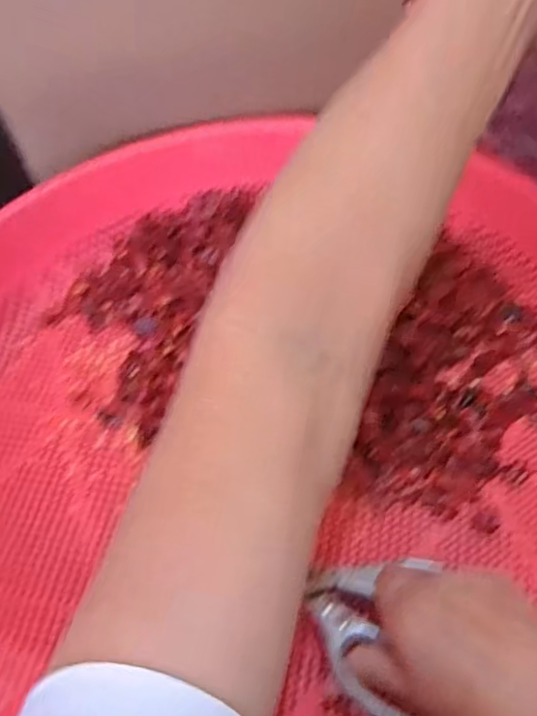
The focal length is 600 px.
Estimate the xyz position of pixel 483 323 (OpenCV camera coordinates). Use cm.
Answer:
(15.8, -2.3, 43.2)

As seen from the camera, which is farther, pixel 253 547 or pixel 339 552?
pixel 339 552

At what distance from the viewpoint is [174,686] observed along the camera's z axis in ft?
0.459

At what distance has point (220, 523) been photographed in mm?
166

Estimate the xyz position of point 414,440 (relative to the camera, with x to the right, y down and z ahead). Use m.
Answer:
(0.097, 0.056, 0.385)

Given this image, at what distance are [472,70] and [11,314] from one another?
384mm

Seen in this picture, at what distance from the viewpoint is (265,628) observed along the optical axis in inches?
6.12

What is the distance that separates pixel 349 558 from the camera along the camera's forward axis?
0.356 meters

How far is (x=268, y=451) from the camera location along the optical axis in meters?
0.182

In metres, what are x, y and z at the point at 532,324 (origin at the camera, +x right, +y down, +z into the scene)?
(0.195, -0.022, 0.431)

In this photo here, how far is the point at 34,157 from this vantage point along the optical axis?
54.6 centimetres

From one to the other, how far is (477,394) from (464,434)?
3.5 centimetres

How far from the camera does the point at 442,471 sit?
37.6 cm

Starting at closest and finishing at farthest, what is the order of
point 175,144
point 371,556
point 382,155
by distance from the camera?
1. point 382,155
2. point 371,556
3. point 175,144

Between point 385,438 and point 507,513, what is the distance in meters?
0.090

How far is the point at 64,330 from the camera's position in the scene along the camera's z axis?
487mm

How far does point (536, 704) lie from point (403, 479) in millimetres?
163

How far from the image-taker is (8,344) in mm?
488

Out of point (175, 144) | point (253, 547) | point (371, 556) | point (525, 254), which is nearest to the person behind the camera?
point (253, 547)

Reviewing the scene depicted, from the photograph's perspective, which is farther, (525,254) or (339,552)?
(525,254)

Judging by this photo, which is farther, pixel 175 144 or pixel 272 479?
pixel 175 144

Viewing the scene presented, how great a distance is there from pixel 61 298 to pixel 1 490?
0.544ft

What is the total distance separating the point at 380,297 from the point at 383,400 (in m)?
0.182
